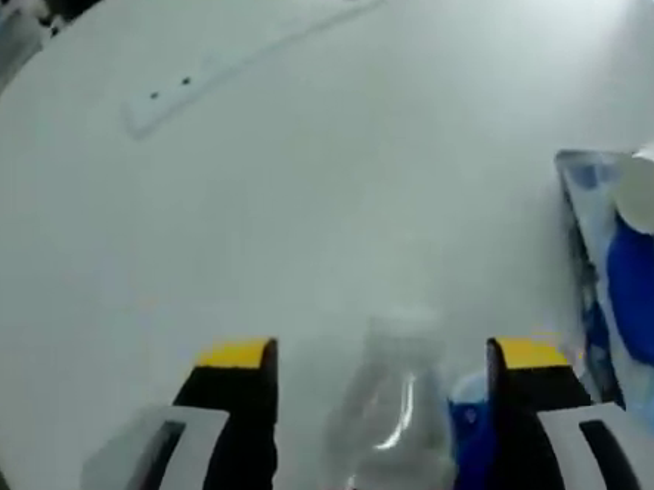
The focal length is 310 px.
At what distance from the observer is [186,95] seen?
224 millimetres

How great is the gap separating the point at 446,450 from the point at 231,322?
129mm

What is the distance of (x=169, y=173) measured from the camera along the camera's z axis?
19.6cm

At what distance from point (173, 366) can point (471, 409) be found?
0.153 m

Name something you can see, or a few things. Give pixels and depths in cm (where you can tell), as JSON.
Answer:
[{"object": "long pale strip", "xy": [222, 68], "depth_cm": 23.1}, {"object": "packet", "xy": [595, 291], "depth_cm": 12.2}, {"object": "clear plastic bottle", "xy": [381, 452]}, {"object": "round white table", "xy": [337, 188], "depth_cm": 18.0}]

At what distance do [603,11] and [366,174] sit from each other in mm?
603

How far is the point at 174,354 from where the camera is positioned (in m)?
0.155

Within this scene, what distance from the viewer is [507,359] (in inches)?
3.20

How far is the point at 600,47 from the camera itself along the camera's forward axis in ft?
0.740

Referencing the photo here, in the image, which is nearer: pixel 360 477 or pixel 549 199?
pixel 360 477

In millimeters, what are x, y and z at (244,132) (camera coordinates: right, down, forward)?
(-59, -76, 202)

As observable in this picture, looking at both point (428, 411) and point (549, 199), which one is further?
point (549, 199)

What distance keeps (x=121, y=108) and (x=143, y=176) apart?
0.339ft

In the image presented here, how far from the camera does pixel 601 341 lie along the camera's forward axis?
0.374ft

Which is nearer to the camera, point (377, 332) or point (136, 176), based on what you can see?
point (377, 332)

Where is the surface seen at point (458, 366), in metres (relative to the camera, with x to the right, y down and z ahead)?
(0.063, 0.063, 0.140)

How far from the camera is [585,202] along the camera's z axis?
0.462 feet

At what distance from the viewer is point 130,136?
0.214m
